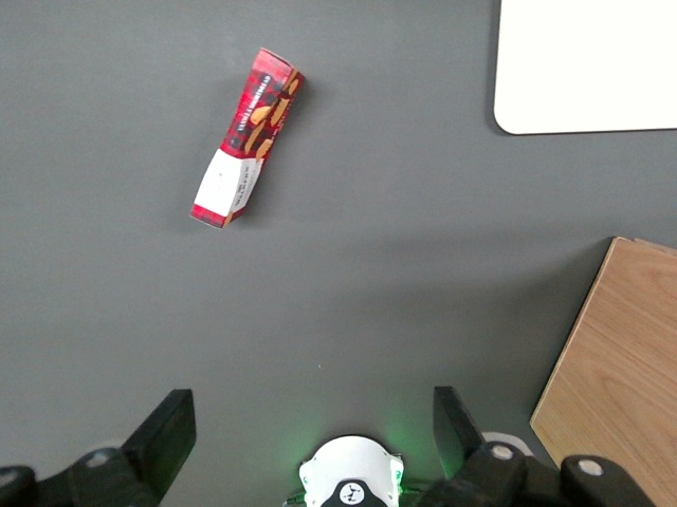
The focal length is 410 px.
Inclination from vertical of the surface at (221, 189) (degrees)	89
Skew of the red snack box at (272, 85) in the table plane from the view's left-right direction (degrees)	63
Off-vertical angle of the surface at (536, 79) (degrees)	89
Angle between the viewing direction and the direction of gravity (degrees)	17
